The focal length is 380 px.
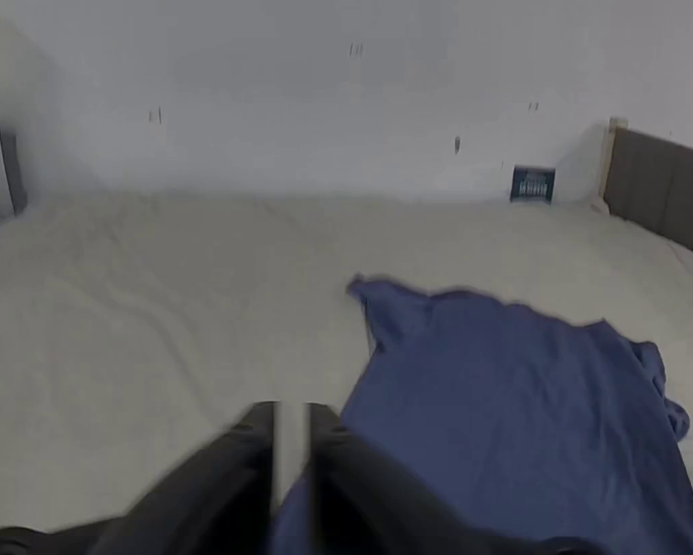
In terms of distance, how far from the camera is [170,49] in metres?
0.95

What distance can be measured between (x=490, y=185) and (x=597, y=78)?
58.3 cm

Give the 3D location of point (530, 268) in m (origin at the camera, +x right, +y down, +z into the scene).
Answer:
(0.389, -0.012, 0.762)

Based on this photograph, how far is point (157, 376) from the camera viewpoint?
1.412ft

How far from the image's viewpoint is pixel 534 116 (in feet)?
3.72

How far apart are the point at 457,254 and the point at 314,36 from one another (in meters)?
0.75

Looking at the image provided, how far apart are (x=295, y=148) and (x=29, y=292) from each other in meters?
0.85

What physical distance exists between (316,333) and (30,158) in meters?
1.33

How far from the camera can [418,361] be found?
1.639ft

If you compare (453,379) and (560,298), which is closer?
(453,379)

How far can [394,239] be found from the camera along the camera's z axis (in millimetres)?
868

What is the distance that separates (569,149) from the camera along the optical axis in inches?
46.88

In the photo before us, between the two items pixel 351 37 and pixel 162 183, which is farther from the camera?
pixel 162 183

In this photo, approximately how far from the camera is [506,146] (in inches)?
46.32

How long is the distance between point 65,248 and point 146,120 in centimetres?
56.8

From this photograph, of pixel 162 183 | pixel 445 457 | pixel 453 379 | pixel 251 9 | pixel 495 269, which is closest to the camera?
pixel 445 457

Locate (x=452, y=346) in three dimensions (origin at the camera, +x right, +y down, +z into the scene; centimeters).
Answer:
(15.0, 9.8, 52.9)

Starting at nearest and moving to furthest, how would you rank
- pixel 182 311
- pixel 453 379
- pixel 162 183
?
1. pixel 453 379
2. pixel 182 311
3. pixel 162 183

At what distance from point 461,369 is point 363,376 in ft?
0.43

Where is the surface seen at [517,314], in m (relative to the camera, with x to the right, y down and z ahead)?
(0.282, 0.065, 0.600)

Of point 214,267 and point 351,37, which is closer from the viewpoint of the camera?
point 214,267

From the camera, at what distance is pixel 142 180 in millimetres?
1137

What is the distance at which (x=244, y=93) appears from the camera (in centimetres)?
103.9
